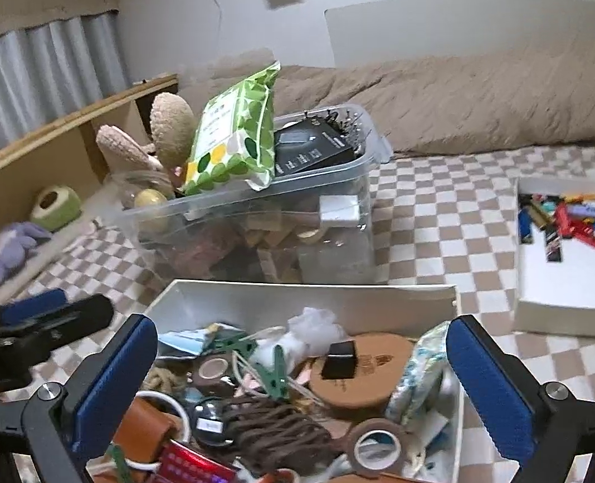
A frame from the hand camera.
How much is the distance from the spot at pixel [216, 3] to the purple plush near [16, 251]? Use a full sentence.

The real-world distance between the spot at pixel [216, 3] and the purple plush near [16, 251] is approximately 1024 millimeters.

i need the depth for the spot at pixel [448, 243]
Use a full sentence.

The picture puts the spot at pixel [448, 243] at a depth of 485 millimeters.

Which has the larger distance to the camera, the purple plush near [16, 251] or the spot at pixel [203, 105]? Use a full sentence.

For the purple plush near [16, 251] versus the spot at pixel [203, 105], the deeper object is the spot at pixel [203, 105].

